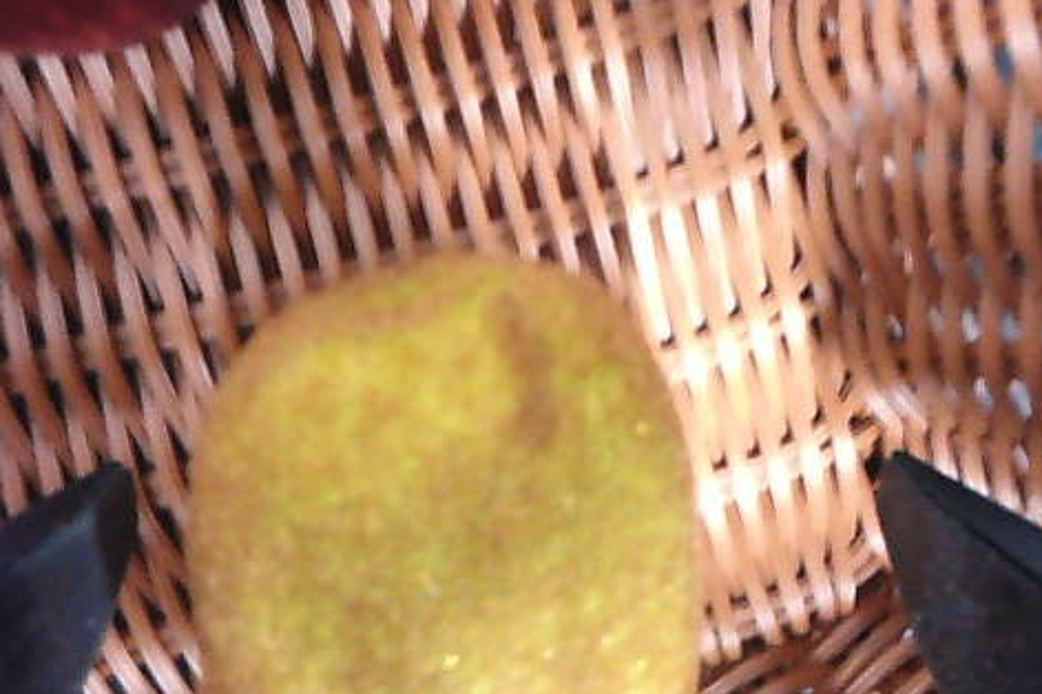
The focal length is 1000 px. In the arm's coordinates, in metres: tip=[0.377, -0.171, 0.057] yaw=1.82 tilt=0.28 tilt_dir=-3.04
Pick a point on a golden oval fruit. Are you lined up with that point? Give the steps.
Golden oval fruit: at (447, 527)
Spot straight below the gripper: (520, 485)
Error right in the image ≈ -0.008 m
Error up in the image ≈ 0.005 m (measured in the arm's xy plane; from this camera angle, the point appears below the landing spot)
Image right, in the arm's axes = (cos(yaw), sin(yaw)) = (cos(1.82), sin(1.82)) = (-0.247, 0.969)
Image up, in the arm's axes = (-sin(yaw), cos(yaw)) = (-0.969, -0.247)
Move = error right × image right + error up × image up = -0.008 × (-0.247, 0.969) + 0.005 × (-0.969, -0.247) = (-0.003, -0.009) m
New position = tip + move = (0.377, -0.171) + (-0.003, -0.009) = (0.374, -0.180) m
Distance to move = √((-0.003)² + (-0.009)²) = 0.009 m
Lined up (within 0.02 m)? 0.009 < 0.02, so yes
